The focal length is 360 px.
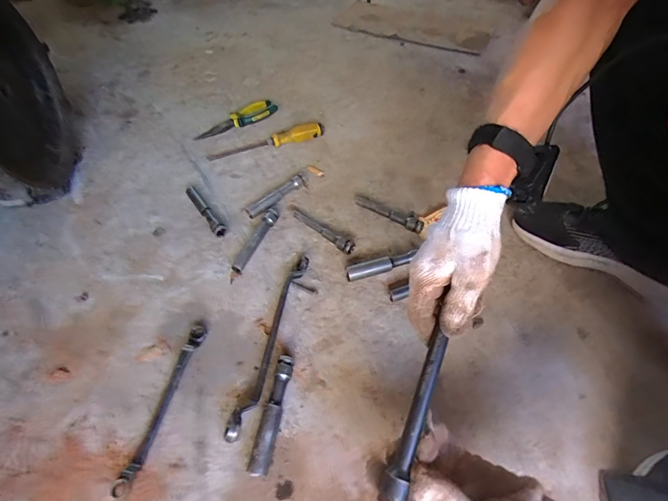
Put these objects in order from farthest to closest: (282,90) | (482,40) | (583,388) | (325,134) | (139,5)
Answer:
(139,5) → (482,40) → (282,90) → (325,134) → (583,388)

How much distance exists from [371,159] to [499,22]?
36.35 inches

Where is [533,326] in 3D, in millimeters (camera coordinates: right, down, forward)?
(283, 108, 516)

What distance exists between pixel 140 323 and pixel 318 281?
258 mm

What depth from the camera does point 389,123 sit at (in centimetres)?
86.7

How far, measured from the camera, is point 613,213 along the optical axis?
538 millimetres

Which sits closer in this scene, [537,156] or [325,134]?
[537,156]

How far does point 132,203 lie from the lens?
0.659 meters

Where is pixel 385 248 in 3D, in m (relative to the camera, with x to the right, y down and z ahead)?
(0.086, -0.003, 0.607)

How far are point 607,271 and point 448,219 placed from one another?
0.390 metres

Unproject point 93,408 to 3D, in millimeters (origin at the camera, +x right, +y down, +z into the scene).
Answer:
(-291, 191, 440)

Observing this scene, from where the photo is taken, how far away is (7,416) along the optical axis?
43.7 centimetres

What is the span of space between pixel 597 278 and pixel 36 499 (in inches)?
31.01

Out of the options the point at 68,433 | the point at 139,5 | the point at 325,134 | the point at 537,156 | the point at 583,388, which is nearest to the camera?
the point at 537,156

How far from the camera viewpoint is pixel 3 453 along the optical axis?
0.412 metres

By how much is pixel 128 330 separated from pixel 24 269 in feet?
0.743

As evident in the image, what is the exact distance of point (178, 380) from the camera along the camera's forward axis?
1.504 ft

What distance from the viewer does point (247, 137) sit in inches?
31.86

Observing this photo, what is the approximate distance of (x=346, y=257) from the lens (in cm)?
59.8

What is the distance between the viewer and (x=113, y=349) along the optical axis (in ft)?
1.596

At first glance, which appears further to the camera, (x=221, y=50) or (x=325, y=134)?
(x=221, y=50)

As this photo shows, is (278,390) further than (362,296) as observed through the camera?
No

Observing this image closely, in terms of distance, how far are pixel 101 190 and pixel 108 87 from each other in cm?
40.3
